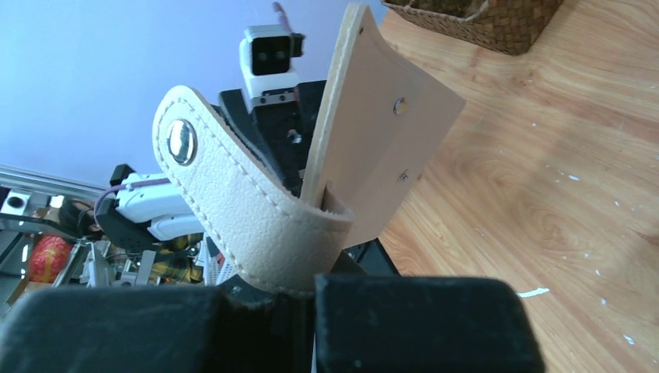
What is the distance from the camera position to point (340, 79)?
10.5 cm

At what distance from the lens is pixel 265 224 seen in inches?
3.06

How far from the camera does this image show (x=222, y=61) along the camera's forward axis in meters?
0.697

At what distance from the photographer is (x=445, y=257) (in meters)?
0.383

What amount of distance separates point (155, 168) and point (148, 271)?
288mm

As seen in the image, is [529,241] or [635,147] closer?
[635,147]

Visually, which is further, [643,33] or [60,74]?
[60,74]

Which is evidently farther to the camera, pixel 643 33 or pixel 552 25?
pixel 552 25

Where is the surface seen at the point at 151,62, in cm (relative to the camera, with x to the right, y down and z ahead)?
(-35.2, -24.5, 66.6)

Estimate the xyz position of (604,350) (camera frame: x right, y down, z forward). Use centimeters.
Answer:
(19.9, 11.9, 23.7)

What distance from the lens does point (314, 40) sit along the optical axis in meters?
0.714

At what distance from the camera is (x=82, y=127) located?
0.700m

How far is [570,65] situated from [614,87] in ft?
0.160

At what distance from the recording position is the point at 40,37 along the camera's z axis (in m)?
0.603

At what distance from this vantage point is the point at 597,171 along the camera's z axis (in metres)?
0.269

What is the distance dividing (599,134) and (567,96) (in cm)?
5.1

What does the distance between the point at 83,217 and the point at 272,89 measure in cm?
65.7
